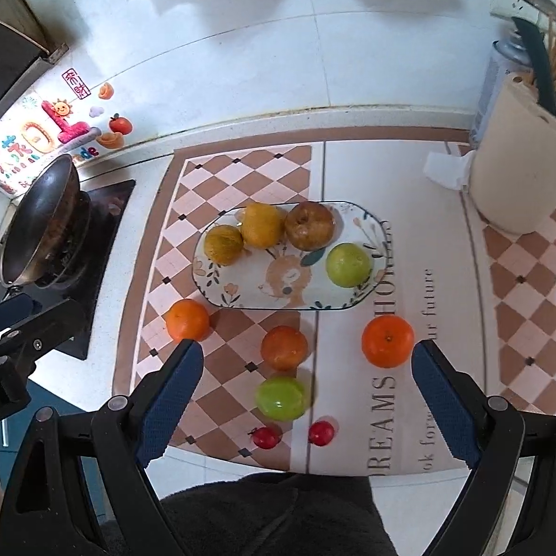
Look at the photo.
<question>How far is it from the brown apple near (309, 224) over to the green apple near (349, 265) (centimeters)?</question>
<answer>7.2 cm or so.</answer>
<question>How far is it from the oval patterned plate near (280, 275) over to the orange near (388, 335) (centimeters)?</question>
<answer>16.8 cm or so.</answer>
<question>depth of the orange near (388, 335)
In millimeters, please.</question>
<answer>Approximately 306 mm.</answer>
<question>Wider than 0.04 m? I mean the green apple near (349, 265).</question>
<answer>yes</answer>
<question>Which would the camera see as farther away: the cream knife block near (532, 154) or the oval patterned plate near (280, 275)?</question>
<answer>The oval patterned plate is the farther one.</answer>
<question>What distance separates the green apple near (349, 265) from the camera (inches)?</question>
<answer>That's 13.0 in.</answer>
